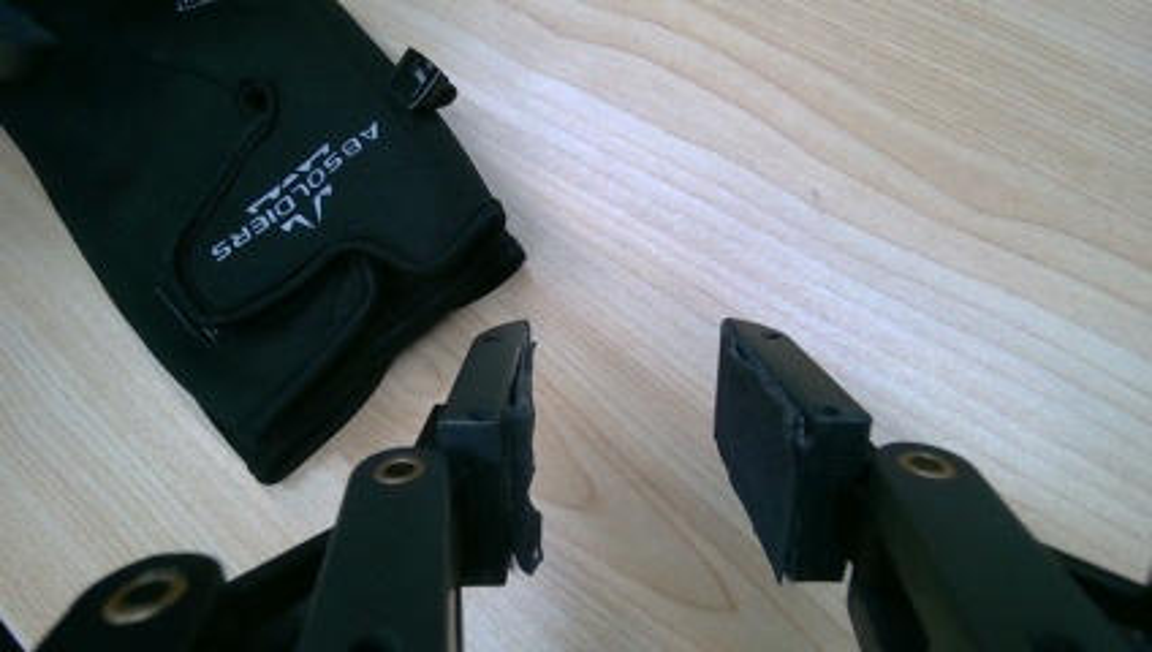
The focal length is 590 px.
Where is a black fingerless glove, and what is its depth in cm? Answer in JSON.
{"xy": [281, 213], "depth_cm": 14.3}
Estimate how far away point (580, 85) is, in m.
0.184
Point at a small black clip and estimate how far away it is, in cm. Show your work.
Position in the image: (422, 88)
Endpoints: (396, 62), (442, 108)
Span in the image = sqrt((442 - 396)^2 + (108 - 62)^2) = 65 px
Actual span: about 1.6 cm
Distance from the camera = focal length * actual span / span in the image = 590 * 1.6 / 65 = 14.5 cm
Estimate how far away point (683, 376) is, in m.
0.154
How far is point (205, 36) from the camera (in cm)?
17.0
